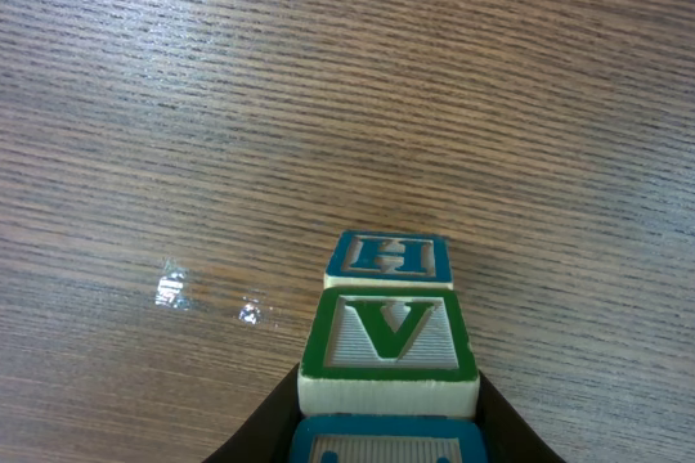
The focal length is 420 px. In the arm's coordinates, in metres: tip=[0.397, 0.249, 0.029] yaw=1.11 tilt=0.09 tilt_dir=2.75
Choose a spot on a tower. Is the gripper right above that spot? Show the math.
Tower: at (388, 337)
Going straight down, the gripper lands at: (389, 301)
Error right in the image: about 0.000 m
Error up in the image: about 0.018 m (measured in the arm's xy plane; from this camera angle, the point appears below the landing spot)
Image right, in the arm's axes = (cos(yaw), sin(yaw)) = (cos(1.11), sin(1.11)) = (0.445, 0.896)
Image up, in the arm's axes = (-sin(yaw), cos(yaw)) = (-0.896, 0.445)
Move = error right * image right + error up * image up = 0.000 * (0.445, 0.896) + 0.018 * (-0.896, 0.445) = (-0.016, 0.008) m
Target = tip + move = (0.397, 0.249) + (-0.016, 0.008) = (0.381, 0.257) m
Distance to move = sqrt((-0.016)^2 + 0.008^2) = 0.018 m
Lined up (within 0.02 m)? 0.018 < 0.02, so yes
